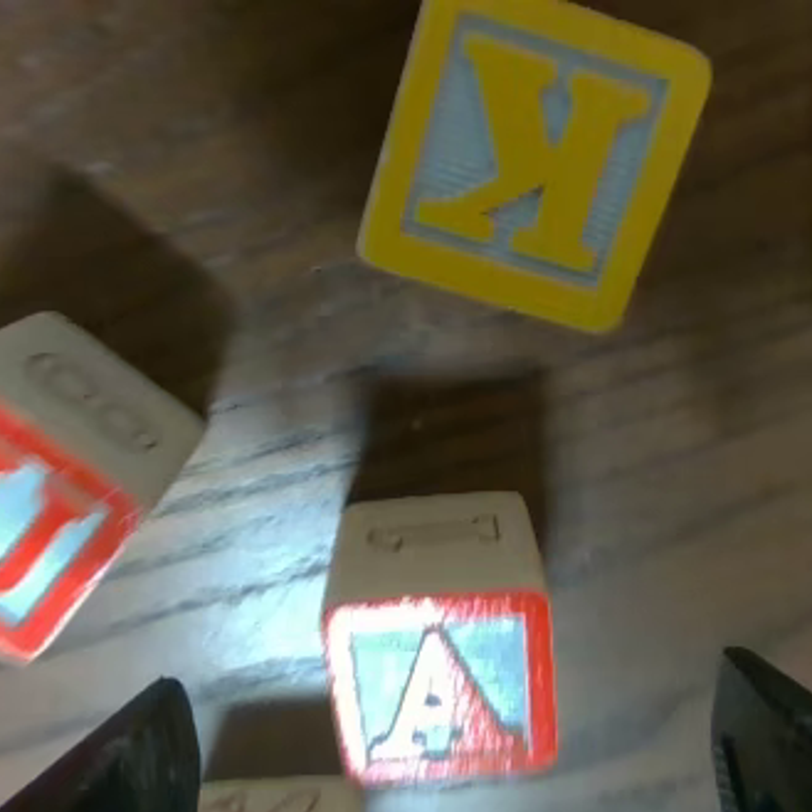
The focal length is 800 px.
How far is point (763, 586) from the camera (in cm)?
13.6
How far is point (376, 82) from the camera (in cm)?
10.8
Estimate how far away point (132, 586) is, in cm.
13.4
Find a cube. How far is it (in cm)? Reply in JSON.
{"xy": [435, 600], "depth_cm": 10.1}
